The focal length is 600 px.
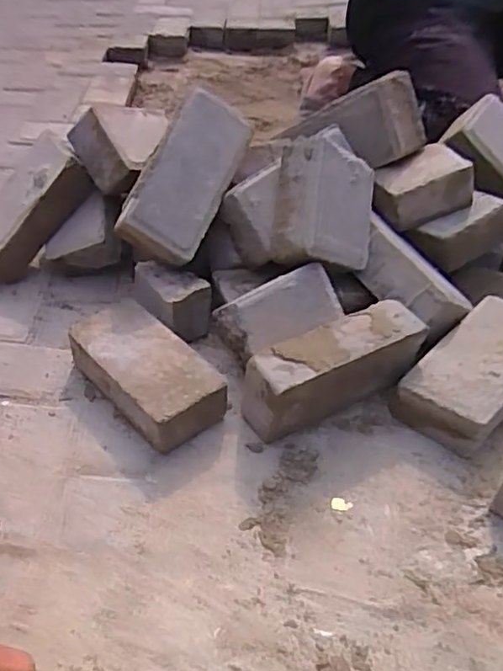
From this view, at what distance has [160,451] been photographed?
69.4 centimetres

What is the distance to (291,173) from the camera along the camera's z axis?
0.80 meters

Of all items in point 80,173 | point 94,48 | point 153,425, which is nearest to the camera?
point 153,425

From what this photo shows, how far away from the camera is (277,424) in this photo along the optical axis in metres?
0.70

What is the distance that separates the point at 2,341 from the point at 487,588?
0.66 meters

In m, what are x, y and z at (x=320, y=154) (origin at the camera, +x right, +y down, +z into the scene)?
(0.074, -0.210, 0.789)

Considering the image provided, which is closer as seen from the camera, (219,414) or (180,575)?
(180,575)

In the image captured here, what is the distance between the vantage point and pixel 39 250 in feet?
2.99

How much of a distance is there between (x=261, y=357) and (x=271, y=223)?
0.20 m

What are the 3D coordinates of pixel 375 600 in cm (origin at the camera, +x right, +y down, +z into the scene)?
(11.8, 26.3, 59.0)

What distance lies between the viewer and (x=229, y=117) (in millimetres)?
835

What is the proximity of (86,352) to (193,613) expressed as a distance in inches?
13.33

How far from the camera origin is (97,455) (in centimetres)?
68.4

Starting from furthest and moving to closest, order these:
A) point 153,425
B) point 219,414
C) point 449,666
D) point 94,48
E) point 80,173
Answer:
1. point 94,48
2. point 80,173
3. point 219,414
4. point 153,425
5. point 449,666

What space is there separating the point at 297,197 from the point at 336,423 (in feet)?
0.93

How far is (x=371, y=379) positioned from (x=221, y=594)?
31.3 centimetres

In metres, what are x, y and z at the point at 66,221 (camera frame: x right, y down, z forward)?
(-0.275, -0.163, 0.868)

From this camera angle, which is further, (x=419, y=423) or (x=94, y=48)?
(x=94, y=48)

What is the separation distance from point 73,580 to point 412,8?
1.16 metres

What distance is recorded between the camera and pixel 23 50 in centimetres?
158.5

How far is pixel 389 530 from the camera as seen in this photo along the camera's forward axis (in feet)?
2.14

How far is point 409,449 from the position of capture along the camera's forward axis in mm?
733
